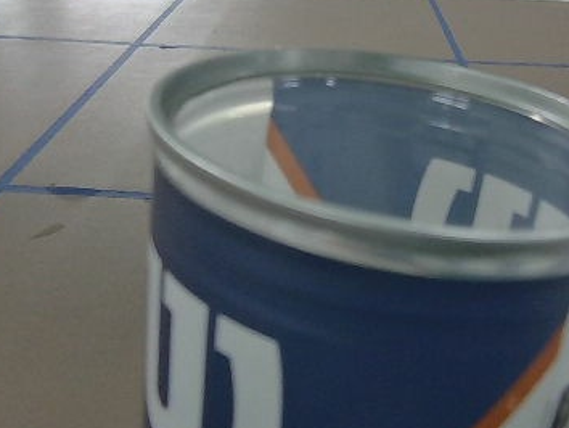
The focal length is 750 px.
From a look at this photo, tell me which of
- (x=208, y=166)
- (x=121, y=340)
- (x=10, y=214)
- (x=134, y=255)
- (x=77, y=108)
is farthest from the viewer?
(x=77, y=108)

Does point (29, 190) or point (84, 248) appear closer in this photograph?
point (84, 248)

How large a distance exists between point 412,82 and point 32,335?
0.936 feet

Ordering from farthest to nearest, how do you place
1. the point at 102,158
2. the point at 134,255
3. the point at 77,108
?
the point at 77,108, the point at 102,158, the point at 134,255

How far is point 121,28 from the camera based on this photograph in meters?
0.978

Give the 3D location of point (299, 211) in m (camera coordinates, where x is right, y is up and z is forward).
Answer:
(0.002, 0.000, 0.120)

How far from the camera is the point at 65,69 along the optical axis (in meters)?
0.814

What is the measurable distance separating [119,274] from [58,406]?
4.53 inches

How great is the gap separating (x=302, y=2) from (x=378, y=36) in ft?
0.714

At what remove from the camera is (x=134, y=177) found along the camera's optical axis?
0.583 metres

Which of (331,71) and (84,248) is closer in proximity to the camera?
(331,71)

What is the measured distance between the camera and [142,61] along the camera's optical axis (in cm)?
84.8

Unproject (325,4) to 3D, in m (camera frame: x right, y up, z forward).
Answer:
(0.064, 0.330, 1.154)

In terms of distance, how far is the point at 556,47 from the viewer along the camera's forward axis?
3.194 ft

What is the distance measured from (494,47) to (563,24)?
19.7 centimetres

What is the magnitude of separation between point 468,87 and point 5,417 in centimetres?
26.7

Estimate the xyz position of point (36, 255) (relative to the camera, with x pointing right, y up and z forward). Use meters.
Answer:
(-0.157, -0.026, 0.481)

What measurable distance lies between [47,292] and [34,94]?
357 millimetres

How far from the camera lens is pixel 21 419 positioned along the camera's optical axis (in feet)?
1.166

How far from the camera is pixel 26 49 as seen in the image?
874 millimetres

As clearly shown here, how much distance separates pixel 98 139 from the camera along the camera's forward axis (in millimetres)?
647

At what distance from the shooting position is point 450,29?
1039mm

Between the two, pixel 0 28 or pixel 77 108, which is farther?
pixel 0 28
